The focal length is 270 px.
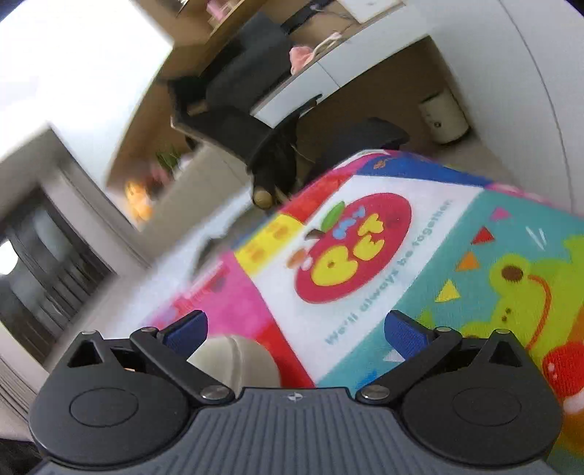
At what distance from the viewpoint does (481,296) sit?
12.4cm

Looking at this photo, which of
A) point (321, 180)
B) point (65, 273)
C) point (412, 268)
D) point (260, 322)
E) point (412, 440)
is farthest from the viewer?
point (65, 273)

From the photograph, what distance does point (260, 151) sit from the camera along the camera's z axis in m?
0.648

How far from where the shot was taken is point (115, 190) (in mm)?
2087

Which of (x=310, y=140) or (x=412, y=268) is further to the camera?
(x=310, y=140)

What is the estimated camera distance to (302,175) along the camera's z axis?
3.868 ft

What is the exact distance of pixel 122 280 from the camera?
8.344 feet

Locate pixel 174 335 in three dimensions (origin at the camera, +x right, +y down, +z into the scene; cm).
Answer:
(-5.0, 3.6, 10.3)

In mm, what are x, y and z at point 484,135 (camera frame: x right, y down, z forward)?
(950, -567, 1030)

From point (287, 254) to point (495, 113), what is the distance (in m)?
0.891

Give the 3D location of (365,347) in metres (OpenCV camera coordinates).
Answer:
(0.045, 0.063, 0.162)

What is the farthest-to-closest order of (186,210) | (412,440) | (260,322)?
(186,210) > (260,322) > (412,440)

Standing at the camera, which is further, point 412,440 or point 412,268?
point 412,268

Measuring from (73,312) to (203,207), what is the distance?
76.94 inches

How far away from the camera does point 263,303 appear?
0.293 metres

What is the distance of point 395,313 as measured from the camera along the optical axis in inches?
4.96

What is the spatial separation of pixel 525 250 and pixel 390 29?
1173mm

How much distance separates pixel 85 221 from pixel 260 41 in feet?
8.519

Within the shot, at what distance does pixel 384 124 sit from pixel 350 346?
950 millimetres

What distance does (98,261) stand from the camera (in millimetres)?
2427

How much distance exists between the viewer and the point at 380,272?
0.655 feet

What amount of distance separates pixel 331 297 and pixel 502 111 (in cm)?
83.2

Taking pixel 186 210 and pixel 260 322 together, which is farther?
pixel 186 210
